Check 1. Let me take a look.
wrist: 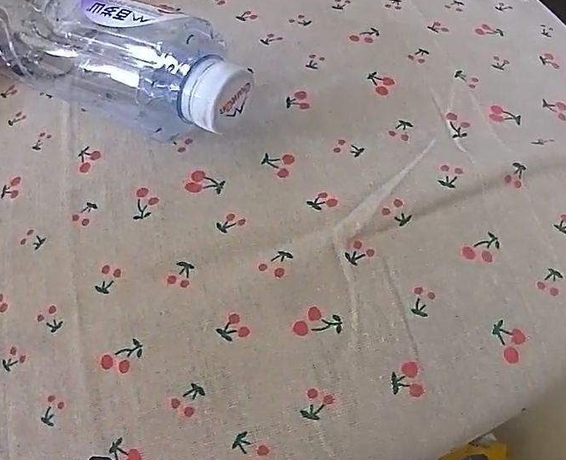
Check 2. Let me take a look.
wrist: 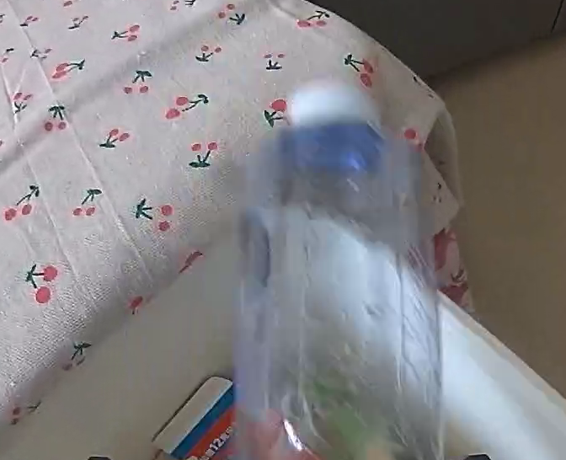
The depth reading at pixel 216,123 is 198mm.
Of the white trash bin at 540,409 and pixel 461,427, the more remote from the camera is pixel 461,427.
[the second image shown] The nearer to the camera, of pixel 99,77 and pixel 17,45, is pixel 99,77.
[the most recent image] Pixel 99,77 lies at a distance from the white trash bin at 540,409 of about 241mm.
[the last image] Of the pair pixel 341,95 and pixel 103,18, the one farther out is pixel 103,18.
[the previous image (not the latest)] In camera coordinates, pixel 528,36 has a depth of 279mm.
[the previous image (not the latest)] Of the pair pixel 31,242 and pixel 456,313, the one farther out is pixel 31,242.
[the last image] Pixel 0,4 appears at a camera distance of 293mm.
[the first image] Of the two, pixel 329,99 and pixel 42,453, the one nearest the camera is pixel 42,453.
